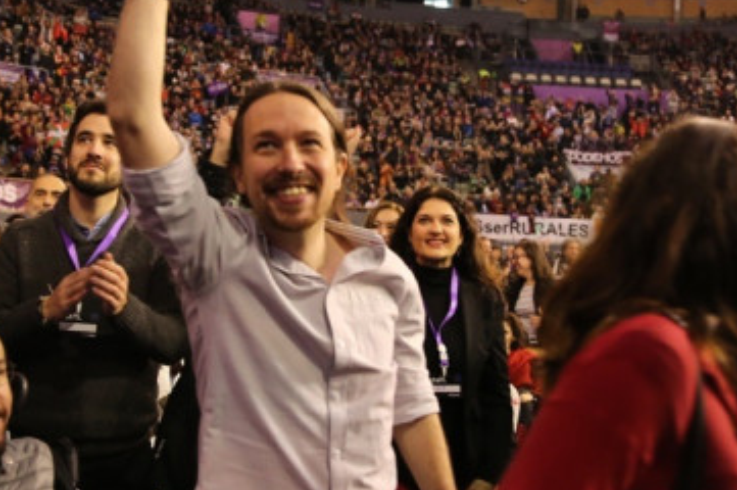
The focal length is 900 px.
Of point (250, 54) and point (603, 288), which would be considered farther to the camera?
point (250, 54)

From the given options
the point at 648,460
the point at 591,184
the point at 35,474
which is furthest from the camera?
the point at 591,184

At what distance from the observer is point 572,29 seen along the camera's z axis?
32.6 m

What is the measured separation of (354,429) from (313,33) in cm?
2853

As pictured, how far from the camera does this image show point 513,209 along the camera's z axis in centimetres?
2064

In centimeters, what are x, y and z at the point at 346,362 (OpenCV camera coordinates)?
(-4, 21, 162)

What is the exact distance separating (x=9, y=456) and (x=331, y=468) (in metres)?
1.17

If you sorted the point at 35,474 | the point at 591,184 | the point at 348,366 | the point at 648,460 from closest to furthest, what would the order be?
the point at 648,460
the point at 348,366
the point at 35,474
the point at 591,184

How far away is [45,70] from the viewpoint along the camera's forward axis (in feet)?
69.5

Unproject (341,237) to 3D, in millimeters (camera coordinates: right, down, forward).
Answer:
(-55, -15, 1860)

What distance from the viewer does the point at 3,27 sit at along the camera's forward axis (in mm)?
22263

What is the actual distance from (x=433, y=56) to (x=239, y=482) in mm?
29532

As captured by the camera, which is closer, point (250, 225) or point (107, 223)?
point (250, 225)

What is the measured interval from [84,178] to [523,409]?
3381mm

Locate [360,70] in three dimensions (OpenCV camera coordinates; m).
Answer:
(-0.26, -5.52, 28.29)

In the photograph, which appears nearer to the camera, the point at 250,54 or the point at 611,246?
the point at 611,246

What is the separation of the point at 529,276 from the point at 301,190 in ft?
18.7

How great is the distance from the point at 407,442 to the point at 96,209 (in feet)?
5.16

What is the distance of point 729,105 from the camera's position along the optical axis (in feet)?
94.0

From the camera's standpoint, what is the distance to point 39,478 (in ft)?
7.75

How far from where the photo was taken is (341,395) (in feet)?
5.37

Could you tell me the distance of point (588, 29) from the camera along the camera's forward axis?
3261 cm

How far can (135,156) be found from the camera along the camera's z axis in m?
1.46
